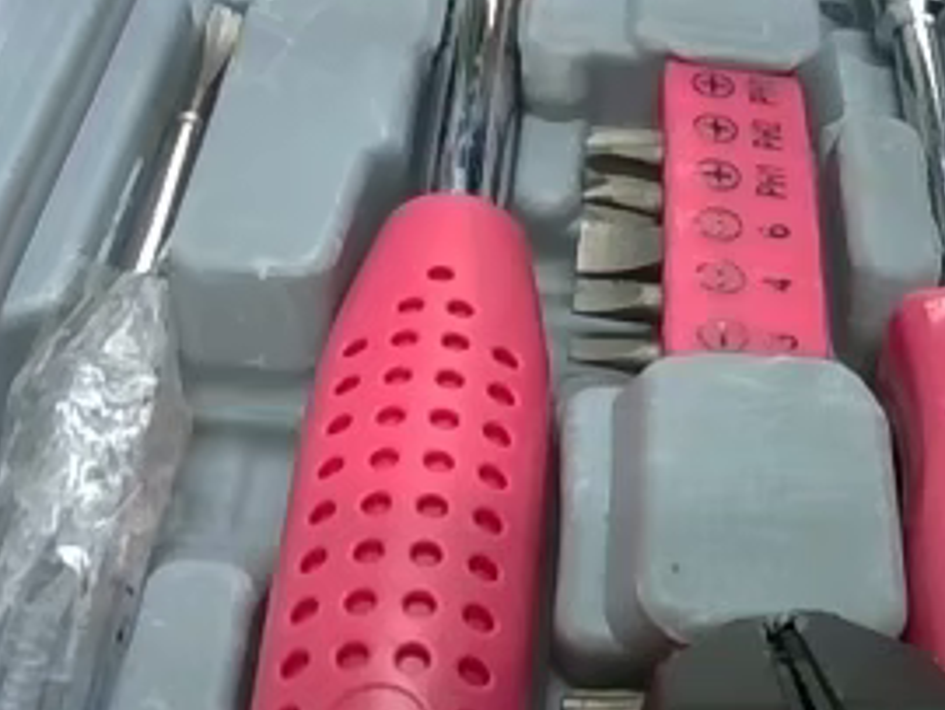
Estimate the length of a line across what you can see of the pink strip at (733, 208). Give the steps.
Real size ≈ 1.6 cm
Endpoints: (666, 208), (817, 208)
Size in pixels = 817 - 666 = 151 px
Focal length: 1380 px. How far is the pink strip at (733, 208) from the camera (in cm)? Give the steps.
Distance = focal length * real size / size in pixels = 1380 * 1.6 / 151 = 14.6 cm
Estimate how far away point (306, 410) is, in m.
0.125
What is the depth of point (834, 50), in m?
0.171
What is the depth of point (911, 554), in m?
0.120
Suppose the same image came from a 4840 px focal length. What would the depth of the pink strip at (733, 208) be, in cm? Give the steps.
Distance = focal length * real size / size in pixels = 4840 * 1.6 / 151 = 51.3 cm
